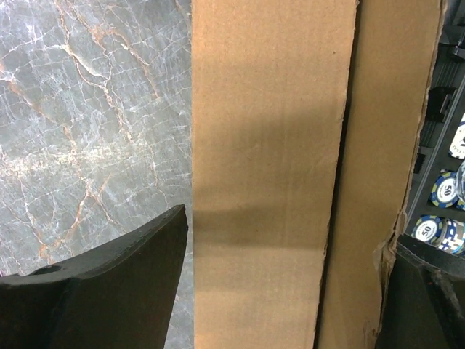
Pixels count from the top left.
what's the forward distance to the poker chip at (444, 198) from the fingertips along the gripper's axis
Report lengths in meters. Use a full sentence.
Along the tool axis, the poker chip at (444, 198) sits beyond the tool tip by 0.108 m.
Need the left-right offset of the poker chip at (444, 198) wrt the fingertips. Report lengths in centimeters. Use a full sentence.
To be in line with the poker chip at (444, 198), the fingertips should slide 18.6 cm right.
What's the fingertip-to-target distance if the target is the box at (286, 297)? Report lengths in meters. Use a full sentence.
The straight-line distance between the gripper tips and the box at (286, 297) is 0.042 m.
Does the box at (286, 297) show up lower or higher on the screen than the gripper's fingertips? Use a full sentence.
The box at (286, 297) is lower in the photo.
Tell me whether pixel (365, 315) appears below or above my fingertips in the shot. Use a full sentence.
Pixel (365, 315) appears below the fingertips in the shot.
